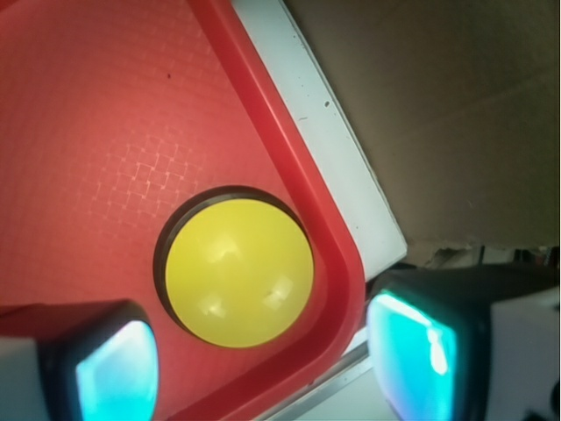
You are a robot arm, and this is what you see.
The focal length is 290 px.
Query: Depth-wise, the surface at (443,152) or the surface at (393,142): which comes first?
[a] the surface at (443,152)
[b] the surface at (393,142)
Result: a
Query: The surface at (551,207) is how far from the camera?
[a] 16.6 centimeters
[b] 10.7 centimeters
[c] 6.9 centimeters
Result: b
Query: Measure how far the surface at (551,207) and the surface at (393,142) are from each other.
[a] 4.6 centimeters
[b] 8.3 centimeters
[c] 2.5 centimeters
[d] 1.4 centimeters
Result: b
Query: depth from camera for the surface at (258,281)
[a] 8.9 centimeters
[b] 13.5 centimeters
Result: b
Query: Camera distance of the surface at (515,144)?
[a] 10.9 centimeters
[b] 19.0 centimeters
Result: a
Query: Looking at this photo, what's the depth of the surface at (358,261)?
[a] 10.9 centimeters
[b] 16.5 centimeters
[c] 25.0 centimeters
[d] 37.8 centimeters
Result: b
